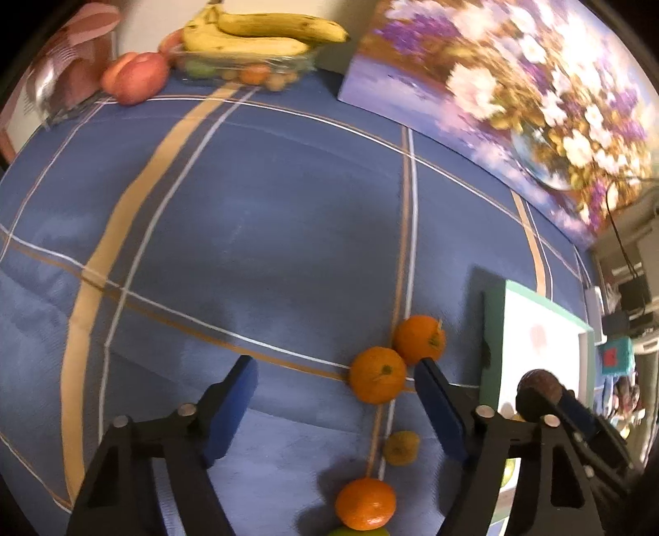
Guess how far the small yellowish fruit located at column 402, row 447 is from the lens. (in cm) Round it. 14 centimetres from the camera.
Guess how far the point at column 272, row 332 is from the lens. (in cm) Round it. 15 centimetres from the camera.
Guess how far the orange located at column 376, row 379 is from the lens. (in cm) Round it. 14 centimetres from the camera.
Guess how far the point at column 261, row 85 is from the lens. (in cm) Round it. 22 centimetres from the camera.
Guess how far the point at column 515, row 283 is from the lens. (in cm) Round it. 19 centimetres from the camera.
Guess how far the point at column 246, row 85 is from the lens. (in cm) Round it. 22 centimetres from the camera.
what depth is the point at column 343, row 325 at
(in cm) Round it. About 17 centimetres from the camera.
